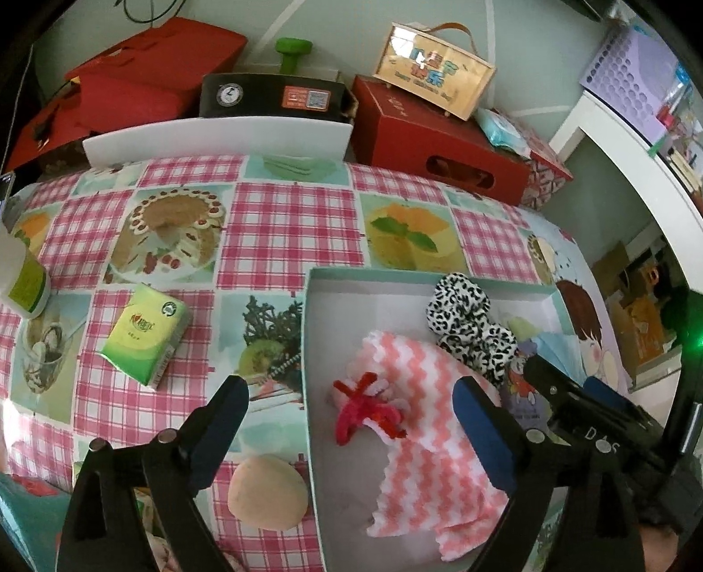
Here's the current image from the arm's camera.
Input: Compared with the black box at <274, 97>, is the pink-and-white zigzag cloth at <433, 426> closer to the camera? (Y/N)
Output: Y
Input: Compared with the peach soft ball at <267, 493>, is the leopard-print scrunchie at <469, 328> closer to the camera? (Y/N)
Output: N
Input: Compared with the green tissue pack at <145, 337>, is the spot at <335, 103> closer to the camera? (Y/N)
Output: N
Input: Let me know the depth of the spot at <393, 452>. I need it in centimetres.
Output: 15.7 cm
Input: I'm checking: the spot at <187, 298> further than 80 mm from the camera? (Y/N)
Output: Y
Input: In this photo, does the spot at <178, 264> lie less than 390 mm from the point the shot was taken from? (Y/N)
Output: Y
